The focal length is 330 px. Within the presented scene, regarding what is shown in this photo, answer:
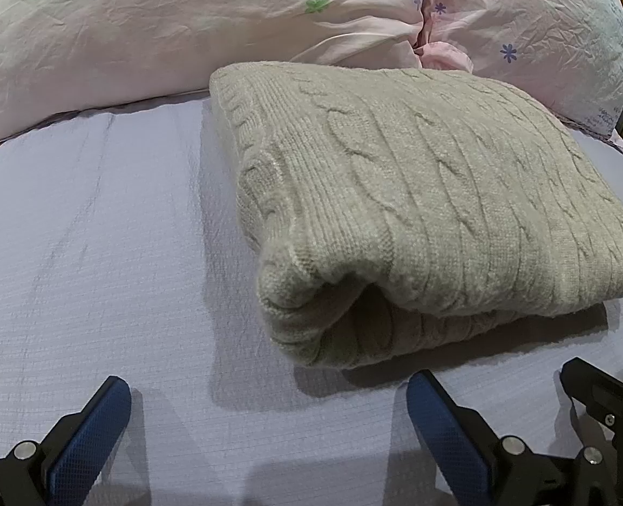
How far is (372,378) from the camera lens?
0.108 meters

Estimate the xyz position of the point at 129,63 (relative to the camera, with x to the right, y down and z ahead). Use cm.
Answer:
(-14.2, -16.1, 21.1)

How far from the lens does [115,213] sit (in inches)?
5.87

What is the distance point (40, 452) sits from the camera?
47mm

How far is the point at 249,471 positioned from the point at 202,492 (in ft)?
0.054

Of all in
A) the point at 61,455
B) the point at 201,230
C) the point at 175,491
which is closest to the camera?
the point at 61,455

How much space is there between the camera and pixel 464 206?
0.087m

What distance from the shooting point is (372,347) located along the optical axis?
94 millimetres

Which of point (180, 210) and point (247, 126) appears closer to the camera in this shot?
point (247, 126)

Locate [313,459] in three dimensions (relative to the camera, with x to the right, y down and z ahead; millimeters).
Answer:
(2, 63, 88)

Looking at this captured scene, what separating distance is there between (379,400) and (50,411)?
0.391 feet

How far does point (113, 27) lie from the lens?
18.2cm

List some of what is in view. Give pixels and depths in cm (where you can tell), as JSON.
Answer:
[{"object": "cream cable-knit sweater", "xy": [427, 202]}, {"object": "lavender sheet", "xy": [66, 267], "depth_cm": 12.4}]

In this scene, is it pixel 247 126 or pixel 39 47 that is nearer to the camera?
pixel 247 126

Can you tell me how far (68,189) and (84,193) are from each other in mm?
16

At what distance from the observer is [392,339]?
0.096 meters

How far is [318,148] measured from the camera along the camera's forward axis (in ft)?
0.284

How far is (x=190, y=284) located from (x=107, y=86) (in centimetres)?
22.1
